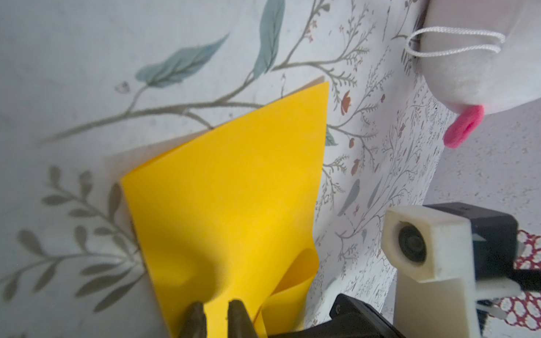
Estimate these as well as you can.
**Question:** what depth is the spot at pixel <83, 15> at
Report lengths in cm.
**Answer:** approx. 4.0 centimeters

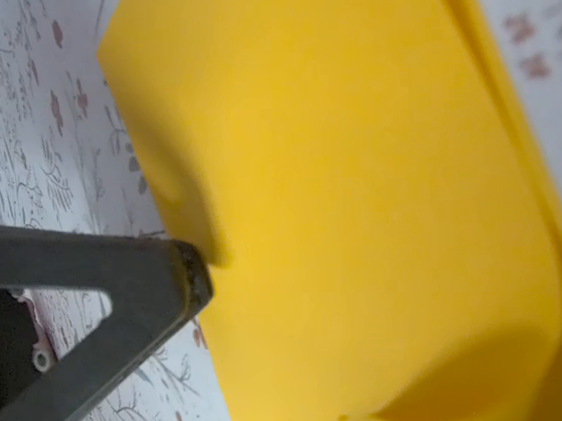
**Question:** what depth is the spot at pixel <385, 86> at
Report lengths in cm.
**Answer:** approx. 6.1 centimeters

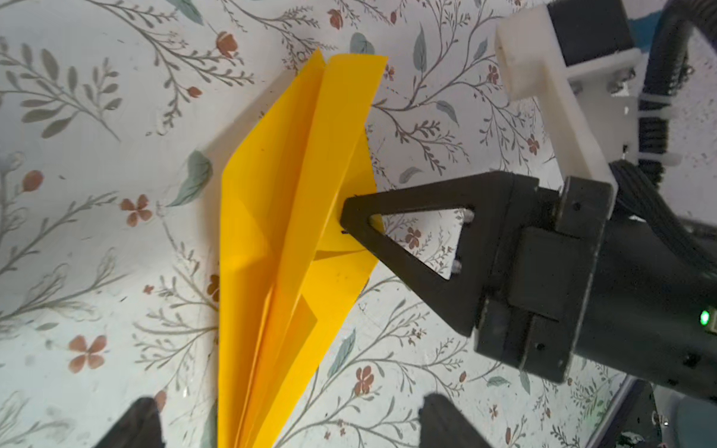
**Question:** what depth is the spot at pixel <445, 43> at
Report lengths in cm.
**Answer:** approx. 30.5 centimeters

